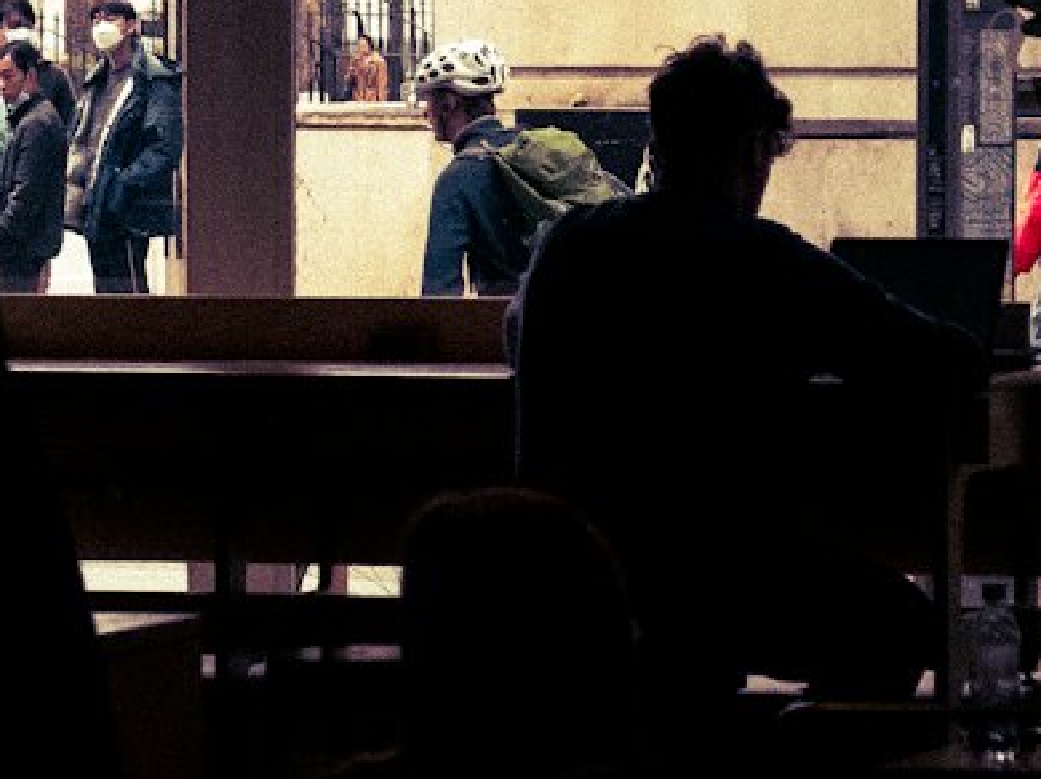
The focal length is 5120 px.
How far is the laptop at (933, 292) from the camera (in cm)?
846.1
